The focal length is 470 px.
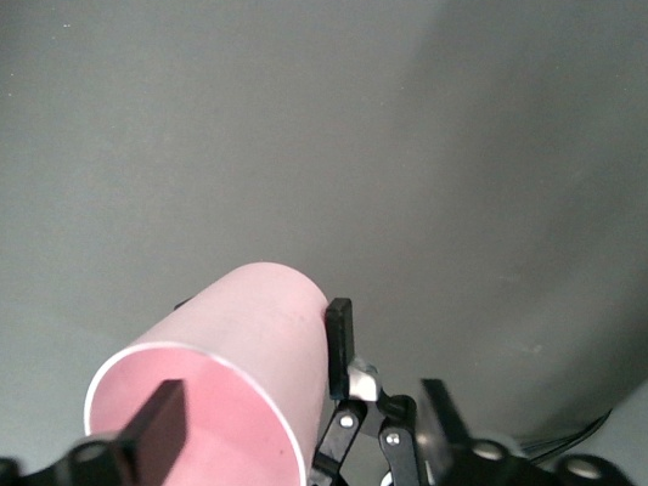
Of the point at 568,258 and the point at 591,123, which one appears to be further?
the point at 568,258

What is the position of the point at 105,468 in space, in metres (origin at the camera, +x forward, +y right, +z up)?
(0.106, -0.050, -0.051)

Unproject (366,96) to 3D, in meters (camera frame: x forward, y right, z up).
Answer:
(0.515, 0.047, 0.161)

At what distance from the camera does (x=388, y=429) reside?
0.674 feet

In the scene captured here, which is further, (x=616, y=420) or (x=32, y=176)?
(x=616, y=420)

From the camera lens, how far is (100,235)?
58.9 centimetres

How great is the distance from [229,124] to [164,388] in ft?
1.384

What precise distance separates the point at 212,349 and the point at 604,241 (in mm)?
624

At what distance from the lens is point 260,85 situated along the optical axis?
1.659ft

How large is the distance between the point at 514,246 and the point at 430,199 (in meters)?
0.137

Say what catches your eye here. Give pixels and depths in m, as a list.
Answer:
- cup (237, 344): 0.150 m

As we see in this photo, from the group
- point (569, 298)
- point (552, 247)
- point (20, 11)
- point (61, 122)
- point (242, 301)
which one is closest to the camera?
point (242, 301)

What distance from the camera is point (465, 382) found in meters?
0.739

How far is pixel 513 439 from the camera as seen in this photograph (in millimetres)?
813

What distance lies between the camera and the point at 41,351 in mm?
679

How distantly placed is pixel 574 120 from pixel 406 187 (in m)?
0.205

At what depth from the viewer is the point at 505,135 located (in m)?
0.542

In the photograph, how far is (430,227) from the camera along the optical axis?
59.8 cm
